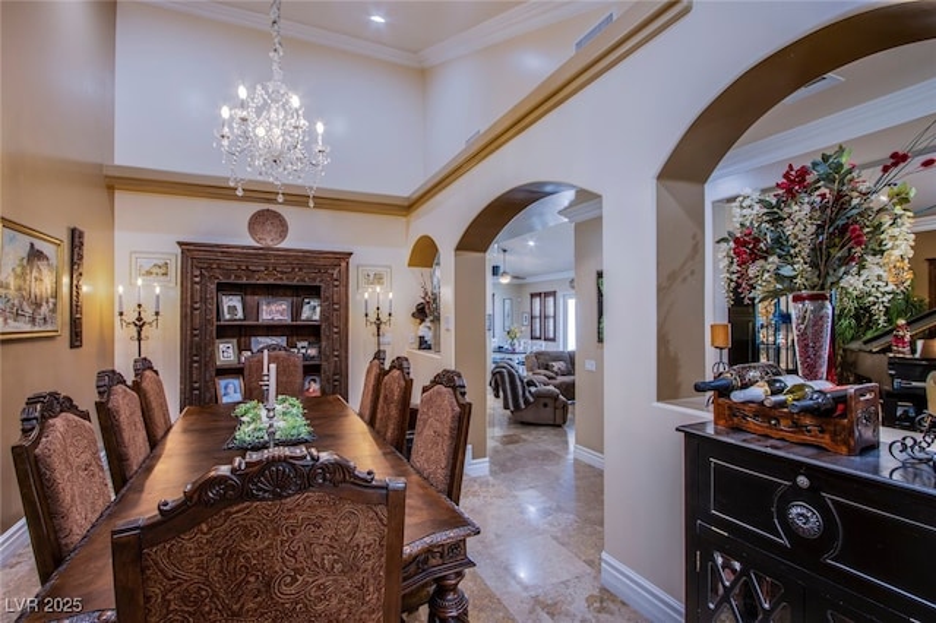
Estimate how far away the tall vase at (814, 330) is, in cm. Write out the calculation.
Edge pixels: (811, 291), (811, 380)
Actual size ≈ 31.9 cm
Size in the image = 380 - 291 = 89 px
Focal length ≈ 440 px
Depth = focal length × actual size / size in the image = 440 × 31.9 / 89 = 157.7 cm
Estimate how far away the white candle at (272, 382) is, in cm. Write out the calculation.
Edge pixels: (272, 363), (272, 406)
Actual size ≈ 21.6 cm
Size in the image = 406 - 363 = 43 px
Depth = focal length × actual size / size in the image = 440 × 21.6 / 43 = 221.0 cm
